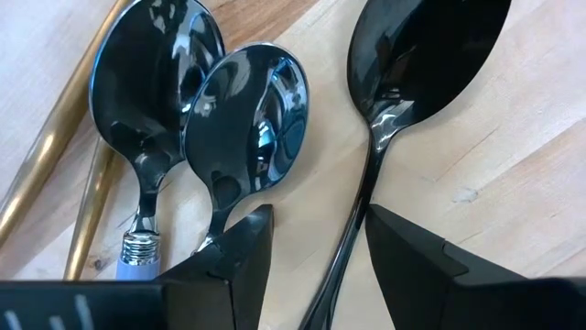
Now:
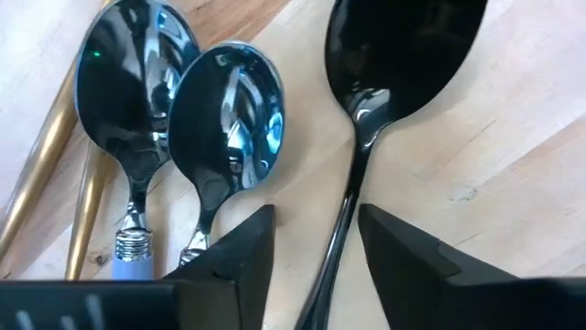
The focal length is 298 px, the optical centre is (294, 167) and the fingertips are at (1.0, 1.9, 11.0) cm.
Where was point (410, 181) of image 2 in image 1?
[417, 184]
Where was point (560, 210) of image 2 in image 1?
[549, 211]
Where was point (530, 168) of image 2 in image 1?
[526, 172]
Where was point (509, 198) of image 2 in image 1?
[505, 200]
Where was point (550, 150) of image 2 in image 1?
[544, 156]
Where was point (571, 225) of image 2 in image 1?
[557, 225]
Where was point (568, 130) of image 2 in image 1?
[560, 138]
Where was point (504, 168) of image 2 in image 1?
[502, 172]
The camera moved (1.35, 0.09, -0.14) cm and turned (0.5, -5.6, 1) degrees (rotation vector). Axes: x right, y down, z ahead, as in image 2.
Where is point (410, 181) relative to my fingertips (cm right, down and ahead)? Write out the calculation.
Same point in image 1: (417, 184)
Lens distortion: small
Without the rotation = (417, 184) rotated by (-0.5, 5.6, -1) degrees = (453, 185)
Parallax in x = 453 - 410 = 43 px
Pixels from centre = 453 - 294 = 159 px
Depth = (focal length * move right - pixels from centre * move ahead) / parallax = (298 * 1.35 - 159 * (-0.14)) / 43 = (402.3 - (-22.26)) / 43 = 424.56 / 43 = 9.9 cm
Right of the camera = (x - centre x) * depth / focal length = (410 - 294) * 9.9 / 298 = 3.9 cm
Down from the camera = (y - centre y) * depth / focal length = (181 - 167) * 9.9 / 298 = 0.5 cm
Offset = (right, down, depth) - fingertips = (3.9, 0.5, 9.9) - (1.0, 1.9, 11.0) = (2.9, -1.4, -1.1) cm
Would the fingertips close on that exact spot? maybe
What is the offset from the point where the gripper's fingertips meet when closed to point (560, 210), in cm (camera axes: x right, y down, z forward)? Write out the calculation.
Same point in image 1: (549, 211)
Lens distortion: small
Without the rotation = (549, 211) rotated by (-0.5, 5.6, -1) degrees = (606, 213)
Parallax in x = 606 - 560 = 46 px
Pixels from centre = 606 - 294 = 312 px
Depth = (focal length * move right - pixels from centre * move ahead) / parallax = (298 * 1.35 - 312 * (-0.14)) / 46 = (402.3 - (-43.68)) / 46 = 445.98 / 46 = 9.7 cm
Right of the camera = (x - centre x) * depth / focal length = (560 - 294) * 9.7 / 298 = 8.7 cm
Down from the camera = (y - centre y) * depth / focal length = (210 - 167) * 9.7 / 298 = 1.4 cm
Offset = (right, down, depth) - fingertips = (8.7, 1.4, 9.7) - (1.0, 1.9, 11.0) = (7.7, -0.5, -1.3) cm
Would the fingertips close on that exact spot? no
